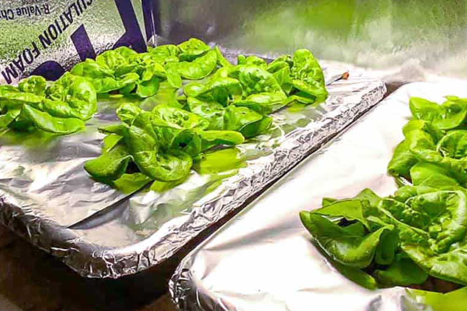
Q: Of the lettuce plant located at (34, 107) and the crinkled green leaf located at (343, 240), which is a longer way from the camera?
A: the lettuce plant
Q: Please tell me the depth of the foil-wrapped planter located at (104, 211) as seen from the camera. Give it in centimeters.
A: approximately 71.0 centimeters
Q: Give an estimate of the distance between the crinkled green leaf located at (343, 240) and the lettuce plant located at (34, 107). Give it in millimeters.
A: approximately 420 millimeters
